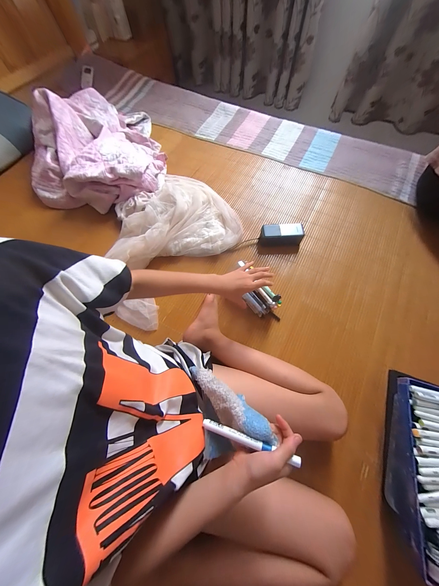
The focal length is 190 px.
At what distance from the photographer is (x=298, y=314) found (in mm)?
554

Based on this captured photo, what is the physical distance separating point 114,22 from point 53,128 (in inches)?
63.08

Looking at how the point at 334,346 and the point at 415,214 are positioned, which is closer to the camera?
the point at 334,346

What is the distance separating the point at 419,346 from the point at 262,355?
1.318ft

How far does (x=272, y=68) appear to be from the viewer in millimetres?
1277

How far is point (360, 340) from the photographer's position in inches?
20.28

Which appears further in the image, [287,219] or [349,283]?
[287,219]

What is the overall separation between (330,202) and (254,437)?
30.99 inches

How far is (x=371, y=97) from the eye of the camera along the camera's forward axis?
1.112 meters

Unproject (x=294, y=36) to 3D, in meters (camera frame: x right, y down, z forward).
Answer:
(0.393, -1.349, 1.026)

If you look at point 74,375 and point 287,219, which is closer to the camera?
point 74,375

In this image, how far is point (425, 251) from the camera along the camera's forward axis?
64.2 cm

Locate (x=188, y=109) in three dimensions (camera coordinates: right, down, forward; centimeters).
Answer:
(-18.1, -105.5, 112.5)

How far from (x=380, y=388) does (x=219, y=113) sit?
1.353 m

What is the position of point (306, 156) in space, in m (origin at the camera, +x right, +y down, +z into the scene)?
(0.373, -0.586, 0.836)

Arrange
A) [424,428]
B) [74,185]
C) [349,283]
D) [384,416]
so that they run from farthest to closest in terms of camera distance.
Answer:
[74,185]
[349,283]
[384,416]
[424,428]

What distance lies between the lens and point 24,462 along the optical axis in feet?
0.400

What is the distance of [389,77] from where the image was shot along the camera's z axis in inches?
40.15

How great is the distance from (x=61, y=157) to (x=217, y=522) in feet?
3.828

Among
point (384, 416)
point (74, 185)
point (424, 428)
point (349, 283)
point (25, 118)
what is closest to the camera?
point (424, 428)

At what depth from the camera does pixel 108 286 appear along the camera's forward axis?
26.6 centimetres

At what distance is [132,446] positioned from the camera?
209 millimetres

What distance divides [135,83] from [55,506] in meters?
1.924
